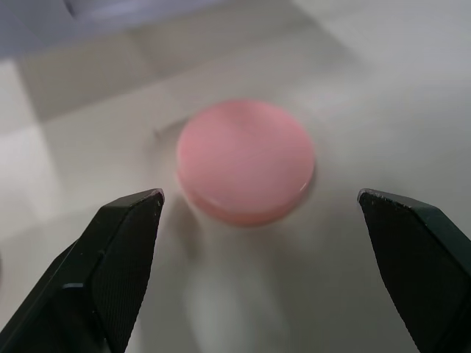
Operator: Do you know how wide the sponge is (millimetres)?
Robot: The true width of the sponge is 53 millimeters.
